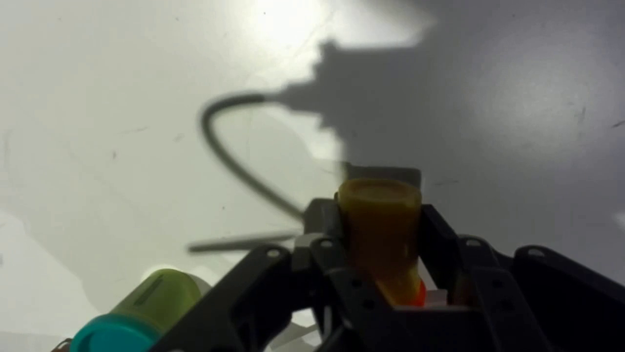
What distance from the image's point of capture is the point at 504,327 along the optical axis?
8.0 cm

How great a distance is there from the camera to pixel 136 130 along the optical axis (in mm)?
195

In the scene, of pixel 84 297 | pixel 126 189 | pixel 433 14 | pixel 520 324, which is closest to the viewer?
pixel 520 324

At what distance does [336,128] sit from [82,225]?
0.17m

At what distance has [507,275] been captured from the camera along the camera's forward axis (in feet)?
0.33

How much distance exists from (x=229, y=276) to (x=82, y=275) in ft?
0.59

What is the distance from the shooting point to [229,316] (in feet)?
0.30

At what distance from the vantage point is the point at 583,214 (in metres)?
0.18

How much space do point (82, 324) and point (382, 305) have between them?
247 millimetres

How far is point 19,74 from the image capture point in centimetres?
19.2

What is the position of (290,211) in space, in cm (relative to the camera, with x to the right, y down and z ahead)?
(-1.3, 1.9, 20.2)

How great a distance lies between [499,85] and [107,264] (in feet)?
0.81

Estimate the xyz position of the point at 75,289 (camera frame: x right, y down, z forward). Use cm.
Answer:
(-15.7, 7.4, 23.8)

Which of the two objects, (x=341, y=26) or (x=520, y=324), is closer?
(x=520, y=324)

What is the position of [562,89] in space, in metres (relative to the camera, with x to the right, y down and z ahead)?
(0.115, -0.041, 0.166)

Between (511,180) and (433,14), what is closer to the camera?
(433,14)

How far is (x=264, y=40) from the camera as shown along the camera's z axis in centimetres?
17.3

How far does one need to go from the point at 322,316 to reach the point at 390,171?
0.317ft

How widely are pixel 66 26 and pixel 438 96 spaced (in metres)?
0.19

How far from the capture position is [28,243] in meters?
0.23

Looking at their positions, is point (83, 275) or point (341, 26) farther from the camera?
point (83, 275)

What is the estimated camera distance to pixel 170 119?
19.1cm

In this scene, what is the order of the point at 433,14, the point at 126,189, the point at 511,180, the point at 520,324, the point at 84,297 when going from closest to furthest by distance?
the point at 520,324
the point at 433,14
the point at 511,180
the point at 126,189
the point at 84,297
